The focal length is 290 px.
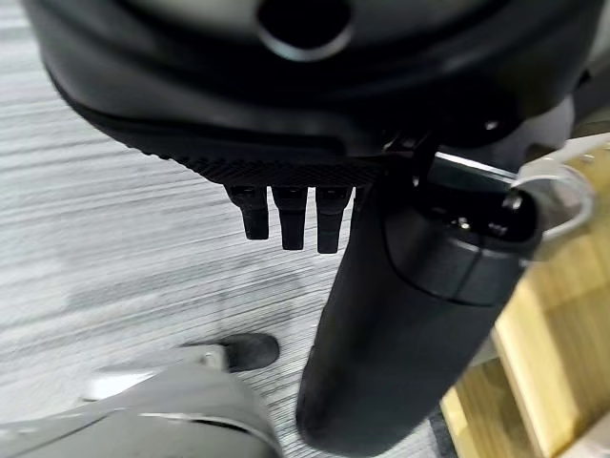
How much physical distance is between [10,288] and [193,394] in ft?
1.613

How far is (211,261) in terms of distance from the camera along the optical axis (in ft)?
1.784

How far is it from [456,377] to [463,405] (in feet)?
1.881

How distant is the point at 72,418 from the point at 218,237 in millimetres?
398

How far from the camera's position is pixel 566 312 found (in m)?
0.382

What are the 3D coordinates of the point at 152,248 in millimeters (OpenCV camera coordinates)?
(-301, 15, 527)

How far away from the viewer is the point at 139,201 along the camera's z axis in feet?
1.763

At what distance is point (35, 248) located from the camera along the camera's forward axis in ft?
1.603

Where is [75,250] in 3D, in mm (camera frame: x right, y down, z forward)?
(-421, 18, 502)

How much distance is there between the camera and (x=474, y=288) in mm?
62

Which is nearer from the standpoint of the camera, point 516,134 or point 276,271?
point 516,134

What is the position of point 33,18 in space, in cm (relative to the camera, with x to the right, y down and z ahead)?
(-4.6, -3.6, 4.5)

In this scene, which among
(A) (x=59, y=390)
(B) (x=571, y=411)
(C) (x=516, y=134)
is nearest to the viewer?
(C) (x=516, y=134)

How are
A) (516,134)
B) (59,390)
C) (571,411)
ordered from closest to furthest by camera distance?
(516,134) → (571,411) → (59,390)

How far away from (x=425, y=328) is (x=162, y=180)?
598mm

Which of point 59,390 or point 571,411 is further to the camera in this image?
point 59,390

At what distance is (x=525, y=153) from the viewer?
0.196 ft

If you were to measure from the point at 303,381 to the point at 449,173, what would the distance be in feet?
0.300

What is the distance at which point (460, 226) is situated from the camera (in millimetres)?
61

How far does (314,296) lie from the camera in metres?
0.578

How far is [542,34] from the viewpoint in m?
0.042

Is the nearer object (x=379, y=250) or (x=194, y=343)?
(x=379, y=250)

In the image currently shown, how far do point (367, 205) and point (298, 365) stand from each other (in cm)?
53.5
